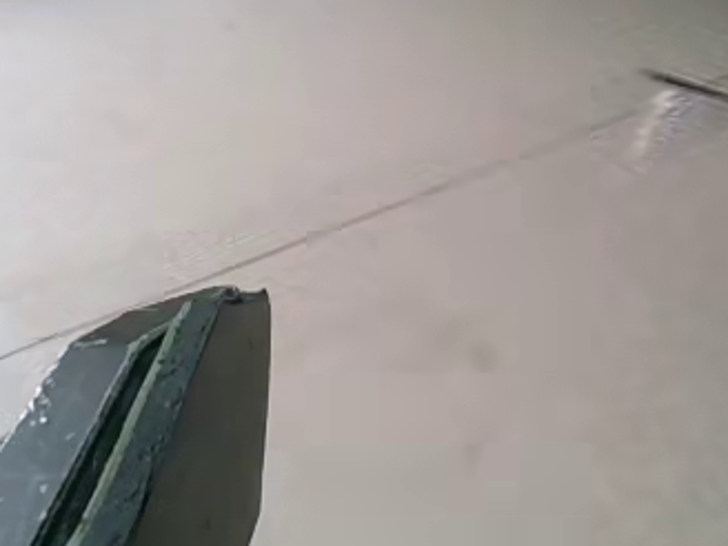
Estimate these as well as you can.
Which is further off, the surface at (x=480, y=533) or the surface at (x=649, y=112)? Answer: The surface at (x=649, y=112).
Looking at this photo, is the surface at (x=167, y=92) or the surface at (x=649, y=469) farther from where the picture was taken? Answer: The surface at (x=167, y=92).
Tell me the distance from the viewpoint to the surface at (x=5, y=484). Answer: 2.6 inches.
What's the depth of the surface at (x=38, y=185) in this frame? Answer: 9.7 inches.
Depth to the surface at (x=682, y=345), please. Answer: 9.9 inches.
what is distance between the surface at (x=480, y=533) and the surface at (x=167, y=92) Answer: 7.3 inches.
